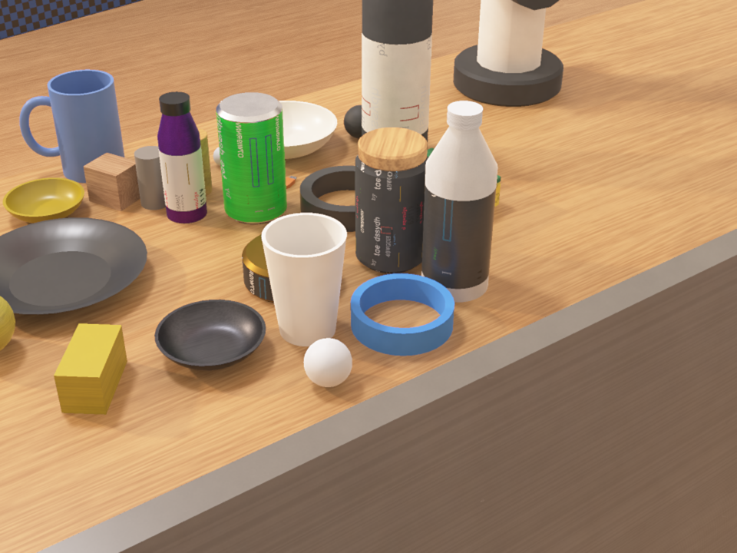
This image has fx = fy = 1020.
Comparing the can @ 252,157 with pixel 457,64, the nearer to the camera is the can @ 252,157.
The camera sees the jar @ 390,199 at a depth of 93.4 centimetres.
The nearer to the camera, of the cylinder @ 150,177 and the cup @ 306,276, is the cup.
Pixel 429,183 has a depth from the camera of 89.9 centimetres.
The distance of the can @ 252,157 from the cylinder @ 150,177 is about 12.3 centimetres.
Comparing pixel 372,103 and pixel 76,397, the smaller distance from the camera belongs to pixel 76,397.
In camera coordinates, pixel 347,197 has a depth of 111.0 centimetres.
